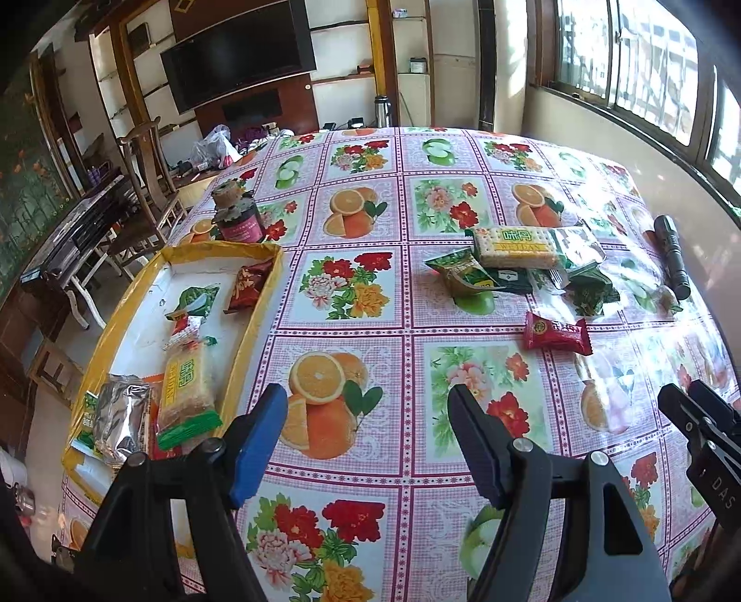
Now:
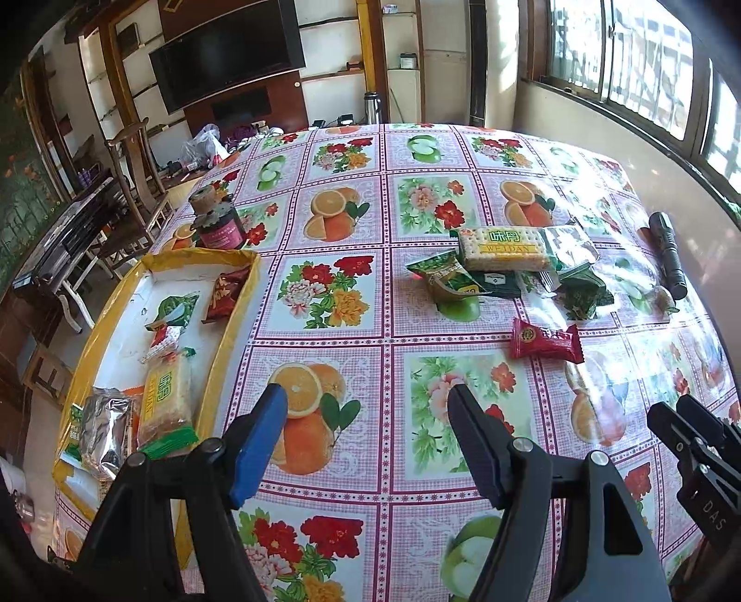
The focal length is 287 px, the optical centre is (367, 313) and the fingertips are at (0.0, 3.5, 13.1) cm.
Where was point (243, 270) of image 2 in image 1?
[266, 262]
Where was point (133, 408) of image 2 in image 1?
[151, 396]
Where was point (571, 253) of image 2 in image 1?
[579, 253]
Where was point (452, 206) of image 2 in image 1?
[466, 207]
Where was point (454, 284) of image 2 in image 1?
[470, 279]
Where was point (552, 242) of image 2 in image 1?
[562, 242]
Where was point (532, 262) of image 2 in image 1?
[543, 260]
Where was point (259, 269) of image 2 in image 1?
[282, 262]
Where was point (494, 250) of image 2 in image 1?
[507, 248]
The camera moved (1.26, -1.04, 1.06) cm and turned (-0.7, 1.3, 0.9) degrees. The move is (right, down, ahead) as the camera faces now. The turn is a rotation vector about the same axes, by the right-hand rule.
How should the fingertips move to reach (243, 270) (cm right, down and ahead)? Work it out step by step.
Match in image 1: (266, 262)
Lens distortion: too large to triangulate
Depth ≈ 26.2 cm
Right of the camera ≈ -12.3 cm
Down from the camera ≈ -4.3 cm
From the fingertips = (right, down, depth) − fingertips = (-12.3, -4.3, 26.2) − (0.0, 3.5, 13.1) = (-12.3, -7.8, 13.1) cm
If I closed now, would that point be between the fingertips? no
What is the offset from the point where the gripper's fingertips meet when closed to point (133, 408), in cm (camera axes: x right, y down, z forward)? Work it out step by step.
Match in image 1: (151, 396)
Lens distortion: too large to triangulate
Depth ≈ 18.3 cm
Right of the camera ≈ -21.1 cm
Down from the camera ≈ 8.6 cm
From the fingertips = (right, down, depth) − fingertips = (-21.1, 8.6, 18.3) − (0.0, 3.5, 13.1) = (-21.1, 5.1, 5.2) cm
If I closed now, would that point be between the fingertips? no
